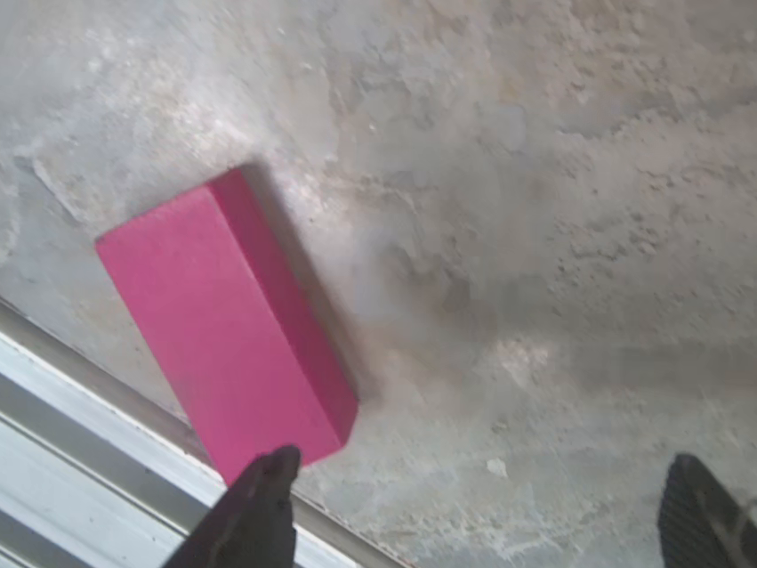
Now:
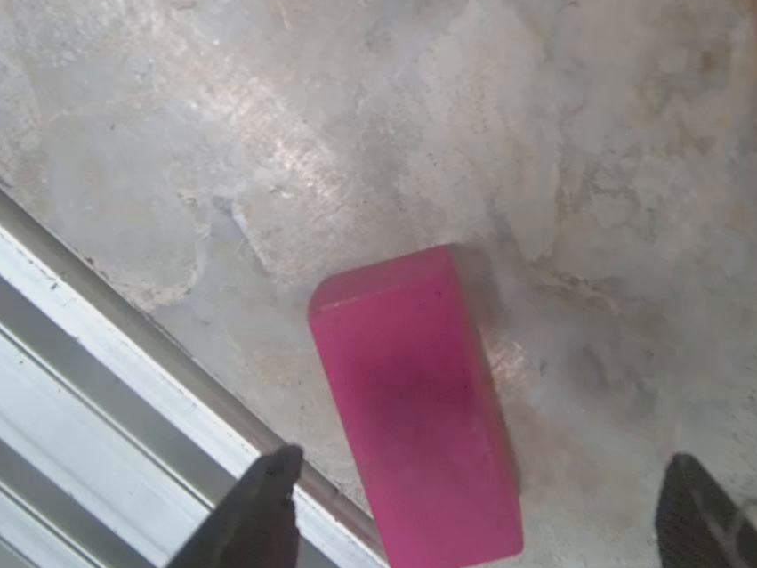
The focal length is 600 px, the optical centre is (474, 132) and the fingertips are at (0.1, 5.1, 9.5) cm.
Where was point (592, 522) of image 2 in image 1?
[436, 419]
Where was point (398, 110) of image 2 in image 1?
[166, 43]
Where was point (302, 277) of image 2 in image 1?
[111, 221]
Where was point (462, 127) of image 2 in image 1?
[228, 49]
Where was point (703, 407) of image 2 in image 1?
[516, 285]
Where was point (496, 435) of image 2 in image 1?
[317, 346]
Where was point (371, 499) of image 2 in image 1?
[192, 416]
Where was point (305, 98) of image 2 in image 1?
[78, 47]
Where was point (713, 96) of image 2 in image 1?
out of view
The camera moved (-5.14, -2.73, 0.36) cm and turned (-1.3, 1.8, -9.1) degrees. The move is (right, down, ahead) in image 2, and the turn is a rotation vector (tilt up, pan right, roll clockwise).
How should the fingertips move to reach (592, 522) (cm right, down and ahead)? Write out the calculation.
In image 1: (436, 419)
Lens distortion: small
Without the rotation = (436, 419) rotated by (1.3, -1.8, 9.1) degrees = (374, 393)
Shift in x = 374 - 592 = -218 px
Pixels from centre = 374 - 474 = -100 px
Depth = (focal length · move right - pixels from centre · move ahead) / shift = (600 · (-5.14) - (-100) · 0.36) / (-218) = (-3084 - (-36)) / (-218) = -3048 / (-218) = 14.0 cm
Right of the camera ≈ 2.8 cm
Down from the camera ≈ 8.5 cm
From the fingertips = (right, down, depth) - fingertips = (2.8, 8.5, 14.0) - (0.1, 5.1, 9.5) = (2.7, 3.4, 4.5) cm
Would closing now pinch that exact spot? no
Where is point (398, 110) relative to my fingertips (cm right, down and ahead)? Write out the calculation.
In image 1: (166, 43)
Lens distortion: small
Without the rotation = (166, 43) rotated by (1.3, -1.8, 9.1) degrees = (160, -23)
Shift in x = 160 - 398 = -238 px
Pixels from centre = 160 - 474 = -314 px
Depth = (focal length · move right - pixels from centre · move ahead) / shift = (600 · (-5.14) - (-314) · 0.36) / (-238) = (-3084 - (-113.04)) / (-238) = -2970.96 / (-238) = 12.5 cm
Right of the camera = (x - centre x) · depth / focal length = (398 - 474) · 12.5 / 600 = -1.6 cm
Down from the camera = (y - centre y) · depth / focal length = (110 - 132) · 12.5 / 600 = -0.5 cm
From the fingertips = (right, down, depth) - fingertips = (-1.6, -0.5, 12.5) - (0.1, 5.1, 9.5) = (-1.7, -5.6, 3.0) cm
Would closing now pinch that exact spot? no
